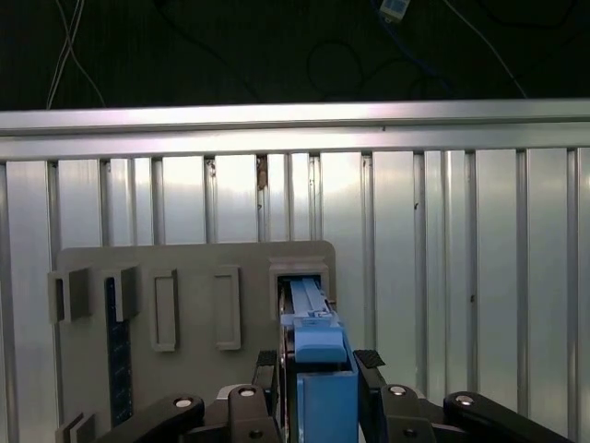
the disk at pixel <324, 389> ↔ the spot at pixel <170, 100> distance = 1.136 meters
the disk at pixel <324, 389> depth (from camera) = 0.119 meters
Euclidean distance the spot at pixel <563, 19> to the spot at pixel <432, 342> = 1.302 meters
